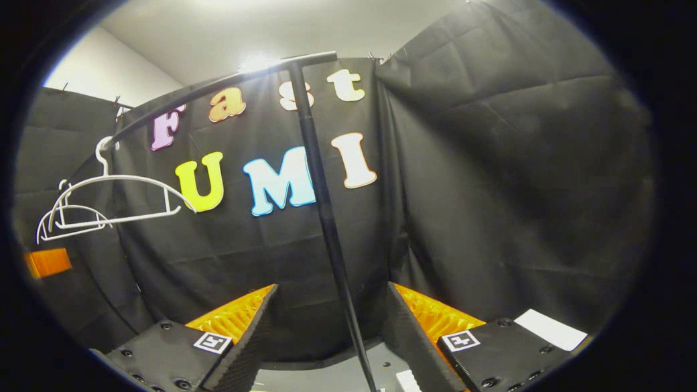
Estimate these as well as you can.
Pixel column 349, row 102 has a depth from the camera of 1069 millimetres.
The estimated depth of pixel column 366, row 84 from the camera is 1103 millimetres.
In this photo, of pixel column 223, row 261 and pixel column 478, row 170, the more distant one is pixel column 223, row 261.
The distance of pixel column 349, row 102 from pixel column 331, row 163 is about 419 millimetres.
